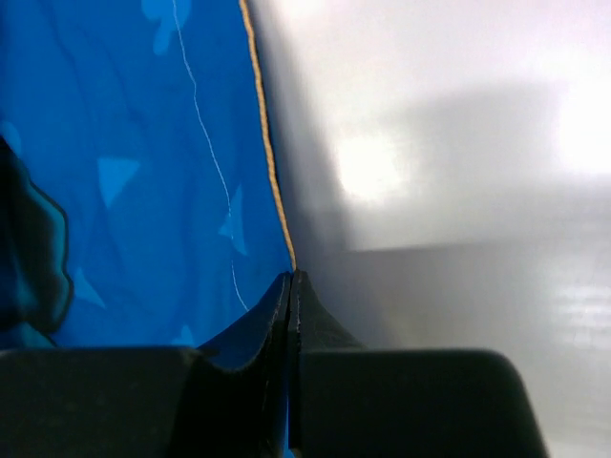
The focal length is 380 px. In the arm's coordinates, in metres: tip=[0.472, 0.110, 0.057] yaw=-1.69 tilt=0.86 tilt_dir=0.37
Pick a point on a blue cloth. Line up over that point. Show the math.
Blue cloth: pixel (143, 172)
Spot straight below the gripper: (321, 267)
Error right in the image ≈ -0.101 m
Error up in the image ≈ 0.044 m
Image right, in the arm's axes = (cos(yaw), sin(yaw)) = (cos(-1.69), sin(-1.69)) = (-0.119, -0.993)
Image up, in the arm's axes = (-sin(yaw), cos(yaw)) = (0.993, -0.119)
Move = error right · image right + error up · image up = -0.101 · (-0.119, -0.993) + 0.044 · (0.993, -0.119) = (0.056, 0.095) m
New position = tip + move = (0.472, 0.110) + (0.056, 0.095) = (0.528, 0.205) m
Length of the move = √(0.056² + 0.095²) = 0.110 m
Lined up already (within 0.02 m)? 0.110 ≥ 0.02, so no
